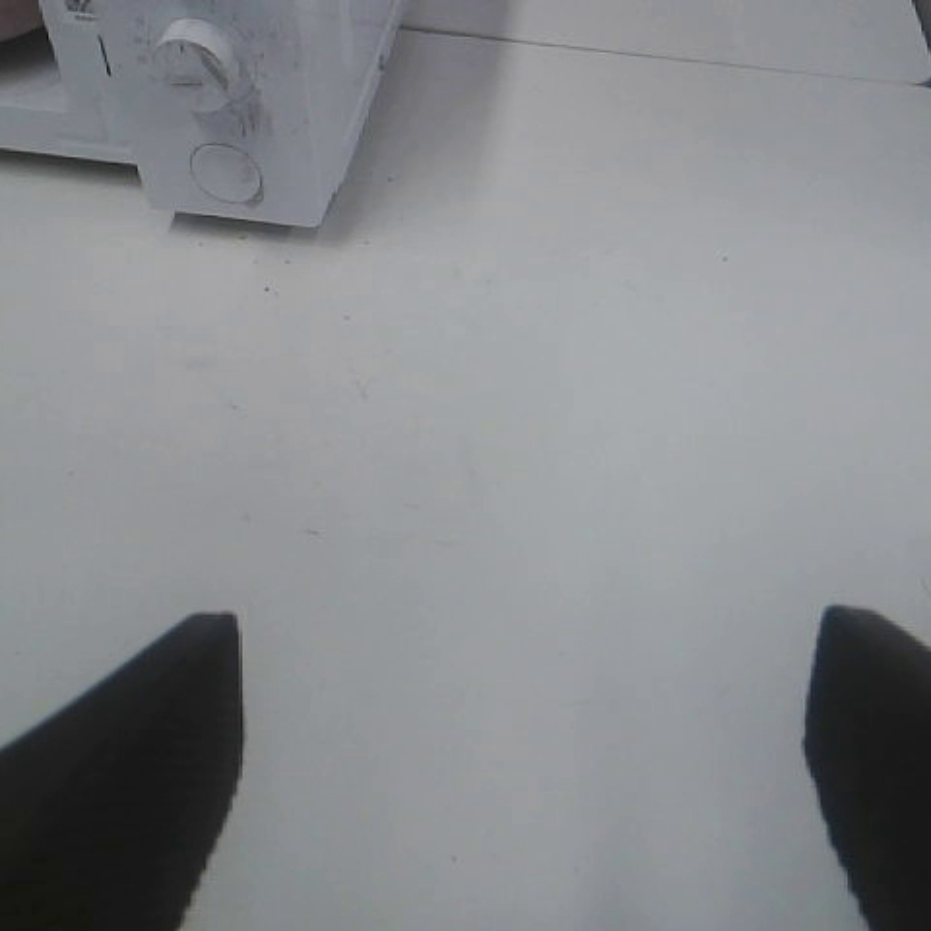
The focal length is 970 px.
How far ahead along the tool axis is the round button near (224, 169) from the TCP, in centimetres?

40.5

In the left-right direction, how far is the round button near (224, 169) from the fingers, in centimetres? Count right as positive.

-14.4

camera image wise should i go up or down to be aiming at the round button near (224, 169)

up

